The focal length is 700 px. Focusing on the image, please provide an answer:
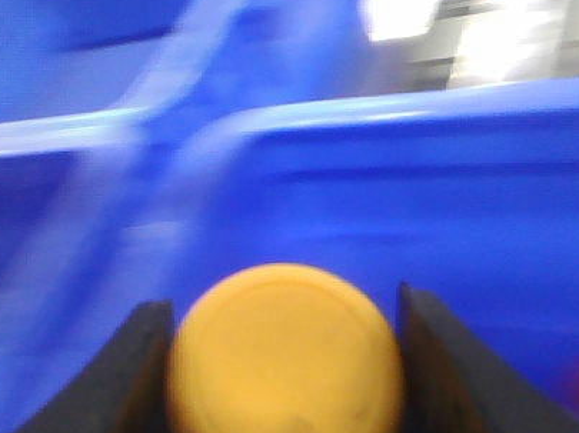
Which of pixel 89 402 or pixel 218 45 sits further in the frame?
pixel 218 45

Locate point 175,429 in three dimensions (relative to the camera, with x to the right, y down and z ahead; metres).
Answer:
(-0.018, 0.033, 0.112)

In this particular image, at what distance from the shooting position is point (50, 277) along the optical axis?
0.307m

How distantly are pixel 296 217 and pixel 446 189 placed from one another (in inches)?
3.11

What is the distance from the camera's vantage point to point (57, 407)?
0.083 metres

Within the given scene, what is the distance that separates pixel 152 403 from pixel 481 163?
0.216 m

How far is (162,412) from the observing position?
103mm

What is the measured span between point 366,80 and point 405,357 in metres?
0.468

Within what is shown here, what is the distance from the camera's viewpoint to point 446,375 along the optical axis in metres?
0.090

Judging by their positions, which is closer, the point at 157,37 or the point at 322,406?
the point at 322,406

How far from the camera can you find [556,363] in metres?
0.360

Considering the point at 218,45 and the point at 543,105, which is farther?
the point at 218,45

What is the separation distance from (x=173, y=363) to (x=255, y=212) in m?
0.222

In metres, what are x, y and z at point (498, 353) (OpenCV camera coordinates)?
(0.107, 0.070, 0.374)

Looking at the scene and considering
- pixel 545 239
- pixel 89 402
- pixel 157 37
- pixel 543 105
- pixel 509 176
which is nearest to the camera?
pixel 89 402

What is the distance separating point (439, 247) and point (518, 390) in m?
0.261

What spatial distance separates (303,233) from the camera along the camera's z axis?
357mm

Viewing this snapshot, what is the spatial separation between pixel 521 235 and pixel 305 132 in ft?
0.345

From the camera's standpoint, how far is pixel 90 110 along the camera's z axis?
27.57 inches

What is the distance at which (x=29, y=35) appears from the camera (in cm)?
77.4

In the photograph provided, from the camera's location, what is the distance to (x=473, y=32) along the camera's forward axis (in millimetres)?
557

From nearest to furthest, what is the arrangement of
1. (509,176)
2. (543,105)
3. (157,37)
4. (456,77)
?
(543,105) < (509,176) < (456,77) < (157,37)

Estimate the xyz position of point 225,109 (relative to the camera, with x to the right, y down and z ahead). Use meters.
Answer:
(-0.038, -0.063, 0.412)
